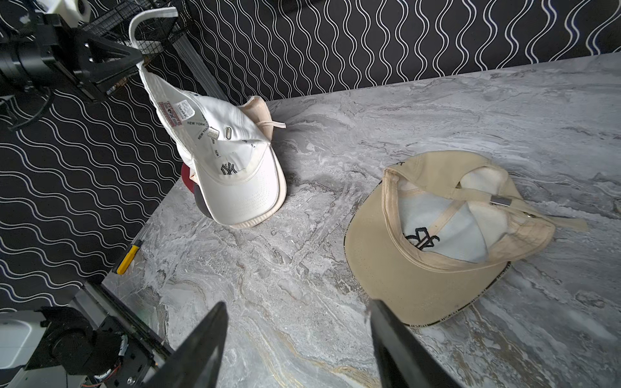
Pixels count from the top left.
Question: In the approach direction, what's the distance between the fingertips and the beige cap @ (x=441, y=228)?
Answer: Approx. 0.222 m.

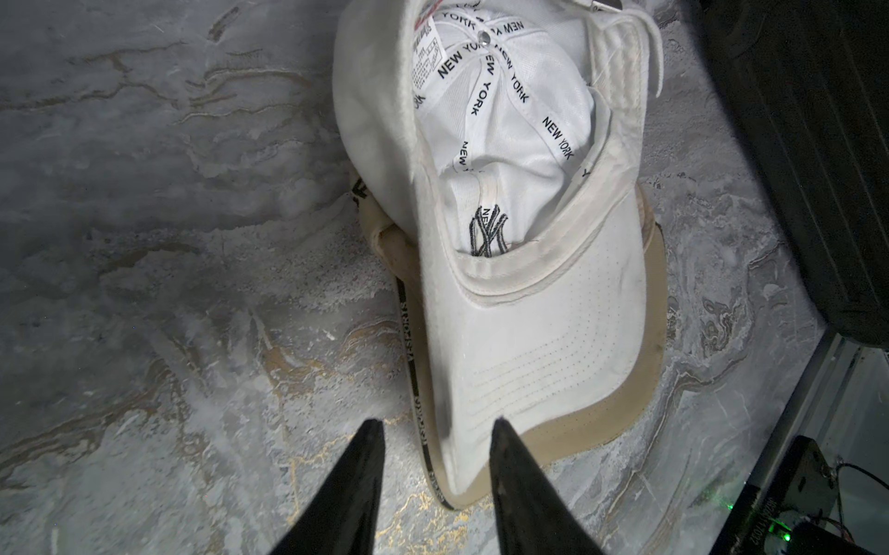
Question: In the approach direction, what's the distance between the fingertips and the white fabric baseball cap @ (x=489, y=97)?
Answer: Approx. 0.133 m.

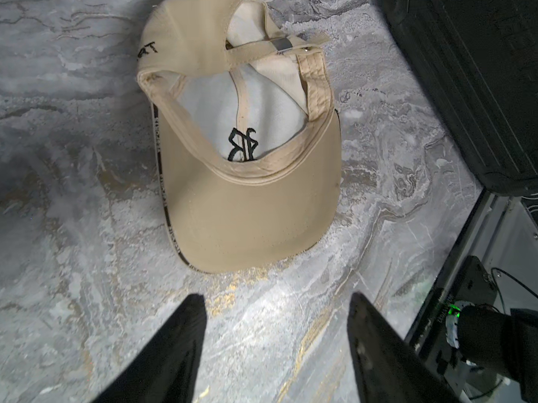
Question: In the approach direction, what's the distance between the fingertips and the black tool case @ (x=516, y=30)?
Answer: Approx. 0.274 m.

